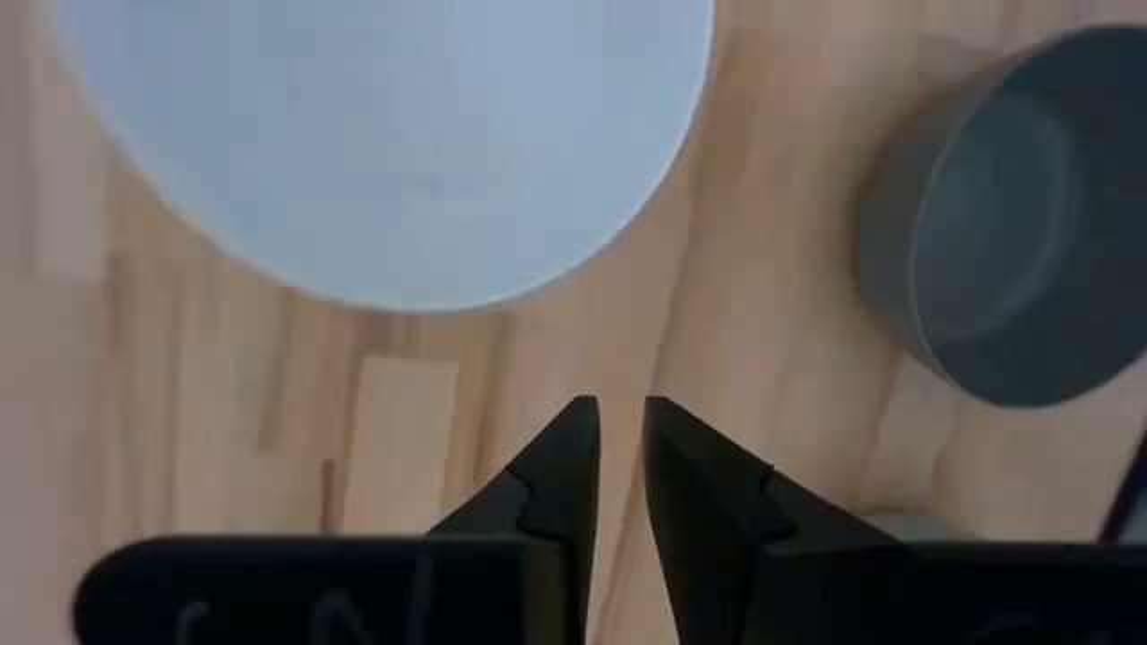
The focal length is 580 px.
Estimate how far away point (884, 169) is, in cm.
25.5
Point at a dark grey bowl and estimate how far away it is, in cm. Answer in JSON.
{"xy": [1000, 224], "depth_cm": 29.8}
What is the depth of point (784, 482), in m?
0.07
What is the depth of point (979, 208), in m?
0.29
